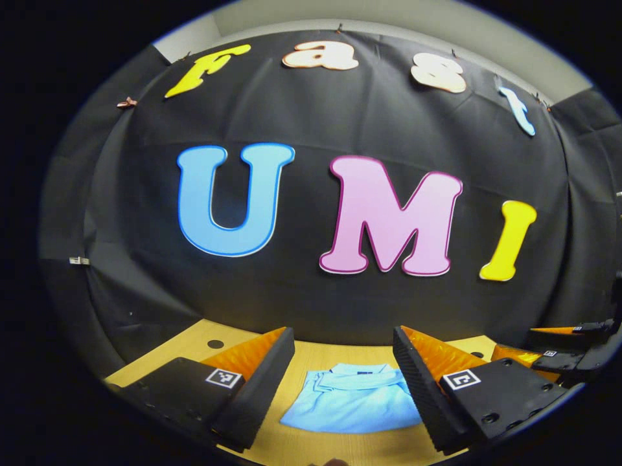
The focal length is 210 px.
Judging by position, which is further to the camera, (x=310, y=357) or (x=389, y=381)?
(x=310, y=357)

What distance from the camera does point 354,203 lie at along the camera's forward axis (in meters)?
0.455

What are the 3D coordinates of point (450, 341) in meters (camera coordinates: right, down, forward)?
(0.458, 0.428, 0.494)

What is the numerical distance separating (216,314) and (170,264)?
0.238 meters

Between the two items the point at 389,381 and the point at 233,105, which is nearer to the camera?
the point at 389,381

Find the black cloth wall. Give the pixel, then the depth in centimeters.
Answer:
[346, 117], 44.2 centimeters

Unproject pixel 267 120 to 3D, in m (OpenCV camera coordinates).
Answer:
(-0.124, -0.327, 0.454)

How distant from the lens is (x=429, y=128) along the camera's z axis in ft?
1.393

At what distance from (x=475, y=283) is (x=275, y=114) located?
2.530 ft

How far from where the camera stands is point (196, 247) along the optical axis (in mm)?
506

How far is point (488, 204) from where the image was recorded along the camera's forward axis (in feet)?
1.355

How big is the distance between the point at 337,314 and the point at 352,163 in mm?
442

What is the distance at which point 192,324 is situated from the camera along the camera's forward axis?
0.593 metres

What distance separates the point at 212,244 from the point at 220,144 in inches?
11.52

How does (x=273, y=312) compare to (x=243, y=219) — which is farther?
(x=273, y=312)

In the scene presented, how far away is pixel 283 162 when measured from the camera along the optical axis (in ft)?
1.499

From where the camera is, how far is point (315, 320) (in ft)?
1.769

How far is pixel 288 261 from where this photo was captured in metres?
0.497

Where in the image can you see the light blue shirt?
[354, 402]
